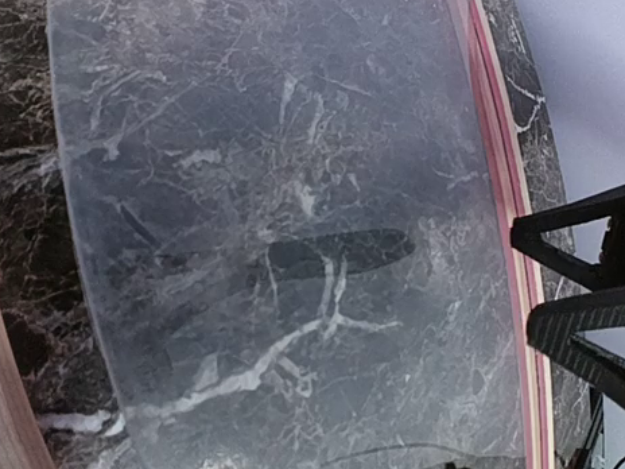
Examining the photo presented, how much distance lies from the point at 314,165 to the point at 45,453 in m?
0.14

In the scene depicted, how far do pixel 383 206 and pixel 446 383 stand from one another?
0.10 metres

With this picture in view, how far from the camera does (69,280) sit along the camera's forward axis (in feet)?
0.36

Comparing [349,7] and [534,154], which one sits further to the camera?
[534,154]

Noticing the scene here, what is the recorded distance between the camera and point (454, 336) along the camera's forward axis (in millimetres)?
246

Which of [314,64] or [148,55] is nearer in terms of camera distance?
[148,55]

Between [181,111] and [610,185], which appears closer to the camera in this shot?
[181,111]

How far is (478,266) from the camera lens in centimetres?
27.5

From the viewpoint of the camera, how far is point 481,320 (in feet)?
0.89

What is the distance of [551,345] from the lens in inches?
5.68

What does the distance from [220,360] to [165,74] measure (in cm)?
9.3

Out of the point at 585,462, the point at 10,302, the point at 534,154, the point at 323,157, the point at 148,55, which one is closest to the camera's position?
the point at 10,302

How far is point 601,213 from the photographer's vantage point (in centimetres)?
20.4

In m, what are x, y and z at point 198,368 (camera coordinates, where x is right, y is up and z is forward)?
(-0.035, -0.041, 0.136)

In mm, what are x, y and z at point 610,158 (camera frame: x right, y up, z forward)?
(355, 94, 468)

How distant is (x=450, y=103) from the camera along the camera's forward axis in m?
0.27

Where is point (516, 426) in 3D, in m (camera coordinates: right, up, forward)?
(0.152, -0.144, 0.302)

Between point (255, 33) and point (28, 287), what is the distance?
122 millimetres

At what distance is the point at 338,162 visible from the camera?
0.19 meters

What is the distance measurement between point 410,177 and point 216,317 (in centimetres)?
12.9

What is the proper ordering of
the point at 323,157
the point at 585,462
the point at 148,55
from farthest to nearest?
the point at 585,462
the point at 323,157
the point at 148,55

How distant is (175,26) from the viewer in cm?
14.2

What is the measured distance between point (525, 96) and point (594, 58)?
0.16 meters
